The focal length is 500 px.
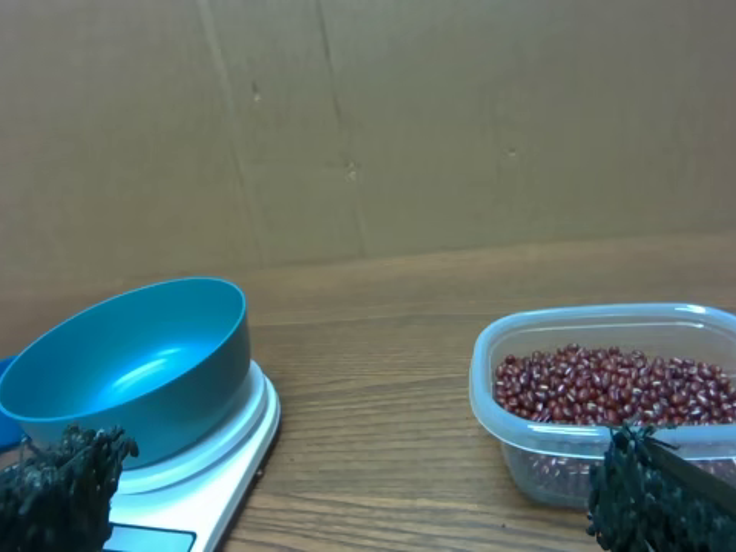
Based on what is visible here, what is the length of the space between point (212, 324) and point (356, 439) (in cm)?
15.2

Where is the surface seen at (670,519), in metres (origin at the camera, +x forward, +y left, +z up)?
(0.076, -0.047, -0.037)

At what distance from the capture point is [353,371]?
43.2 centimetres

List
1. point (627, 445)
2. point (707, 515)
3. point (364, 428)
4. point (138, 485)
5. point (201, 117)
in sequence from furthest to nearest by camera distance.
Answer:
point (201, 117) → point (364, 428) → point (138, 485) → point (627, 445) → point (707, 515)

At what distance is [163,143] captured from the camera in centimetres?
64.0

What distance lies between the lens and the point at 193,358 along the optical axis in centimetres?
41.2

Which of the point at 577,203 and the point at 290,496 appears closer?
the point at 290,496

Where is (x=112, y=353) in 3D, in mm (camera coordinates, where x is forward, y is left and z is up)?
(404, 209, -63)

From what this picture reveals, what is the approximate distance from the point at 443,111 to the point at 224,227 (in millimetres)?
328

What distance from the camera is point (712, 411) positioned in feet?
0.884

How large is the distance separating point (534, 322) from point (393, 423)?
12.5 cm

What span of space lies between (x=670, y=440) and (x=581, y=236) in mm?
403

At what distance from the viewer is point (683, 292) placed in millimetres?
452

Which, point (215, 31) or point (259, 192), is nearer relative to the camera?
point (215, 31)

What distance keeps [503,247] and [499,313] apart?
0.152m

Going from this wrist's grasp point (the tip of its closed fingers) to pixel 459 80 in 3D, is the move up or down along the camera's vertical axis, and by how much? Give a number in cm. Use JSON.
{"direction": "up", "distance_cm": 24.9}

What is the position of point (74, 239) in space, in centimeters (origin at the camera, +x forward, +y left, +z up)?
(73.5, 43.9, 5.4)

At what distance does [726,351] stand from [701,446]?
98 mm

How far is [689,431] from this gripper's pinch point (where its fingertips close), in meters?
0.200

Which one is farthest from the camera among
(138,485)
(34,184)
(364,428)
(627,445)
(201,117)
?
(34,184)

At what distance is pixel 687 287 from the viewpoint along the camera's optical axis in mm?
458

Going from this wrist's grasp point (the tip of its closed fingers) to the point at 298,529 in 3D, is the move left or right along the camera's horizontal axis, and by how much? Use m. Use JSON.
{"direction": "left", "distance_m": 0.041}

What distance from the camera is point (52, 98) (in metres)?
0.642

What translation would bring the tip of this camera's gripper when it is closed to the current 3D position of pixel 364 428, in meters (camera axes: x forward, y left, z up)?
(0.272, 0.002, -0.078)

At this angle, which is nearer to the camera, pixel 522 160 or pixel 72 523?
pixel 72 523

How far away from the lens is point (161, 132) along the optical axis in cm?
63.4

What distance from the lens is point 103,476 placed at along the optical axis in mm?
89
